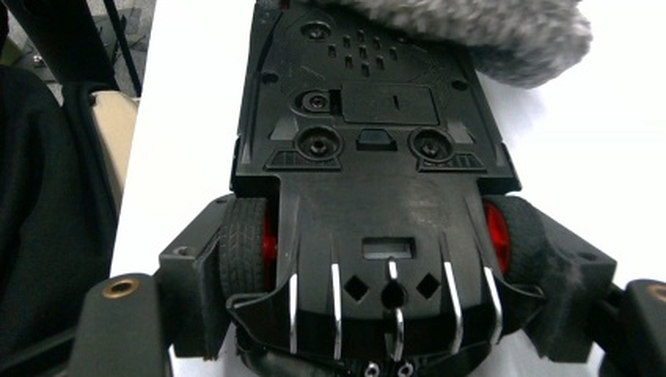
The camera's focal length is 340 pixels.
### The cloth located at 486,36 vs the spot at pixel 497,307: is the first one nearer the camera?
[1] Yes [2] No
2

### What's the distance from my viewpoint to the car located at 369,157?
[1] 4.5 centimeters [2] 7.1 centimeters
2

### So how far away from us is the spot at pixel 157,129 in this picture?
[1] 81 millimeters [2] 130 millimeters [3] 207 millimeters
2

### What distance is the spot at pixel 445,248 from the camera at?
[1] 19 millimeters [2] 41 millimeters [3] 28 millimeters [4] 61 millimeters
4

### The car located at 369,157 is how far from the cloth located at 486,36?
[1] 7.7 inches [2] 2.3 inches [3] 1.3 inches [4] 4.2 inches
2

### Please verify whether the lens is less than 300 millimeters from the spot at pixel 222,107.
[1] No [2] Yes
2

